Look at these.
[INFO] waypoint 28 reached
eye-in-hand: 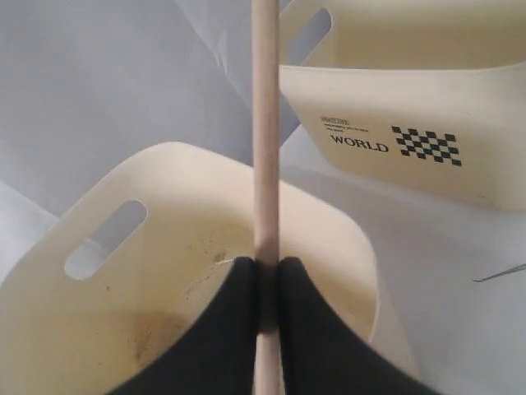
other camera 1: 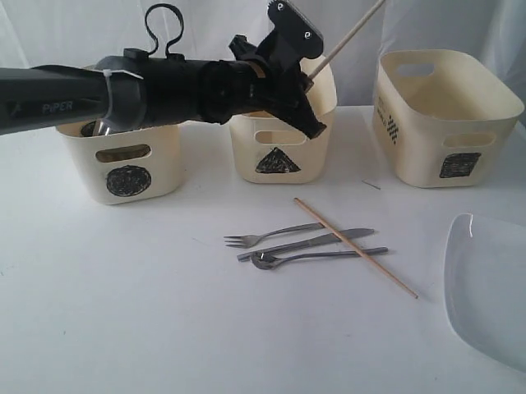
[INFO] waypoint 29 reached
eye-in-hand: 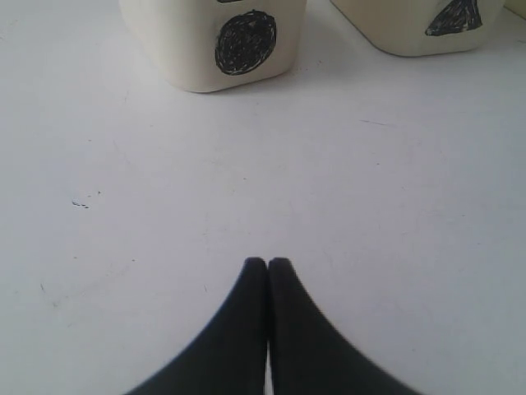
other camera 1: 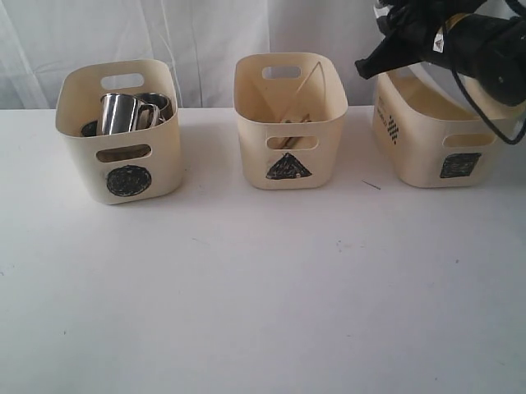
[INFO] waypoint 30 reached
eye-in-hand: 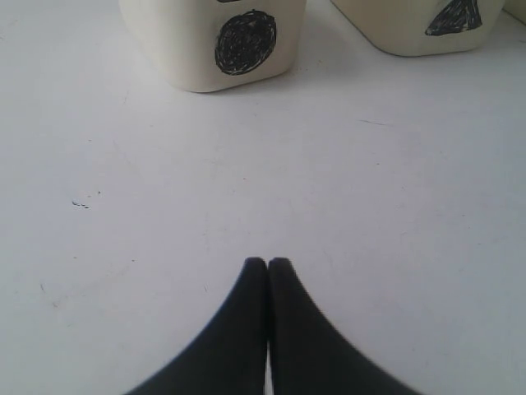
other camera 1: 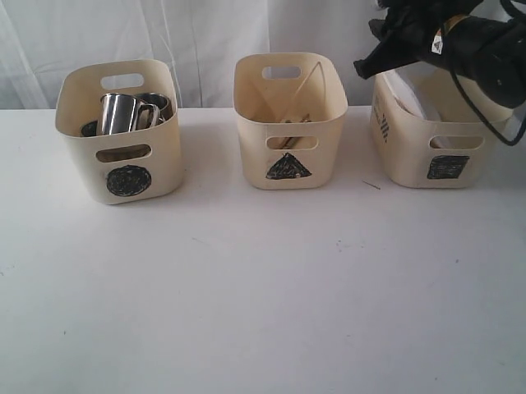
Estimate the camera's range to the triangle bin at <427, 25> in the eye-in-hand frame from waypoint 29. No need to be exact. 46 centimeters
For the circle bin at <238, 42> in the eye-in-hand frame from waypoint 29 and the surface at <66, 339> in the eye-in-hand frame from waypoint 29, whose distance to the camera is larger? the circle bin at <238, 42> in the eye-in-hand frame from waypoint 29
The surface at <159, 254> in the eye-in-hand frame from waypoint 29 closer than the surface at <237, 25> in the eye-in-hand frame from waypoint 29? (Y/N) Y
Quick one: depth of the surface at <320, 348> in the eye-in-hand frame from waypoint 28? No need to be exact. 7 centimeters
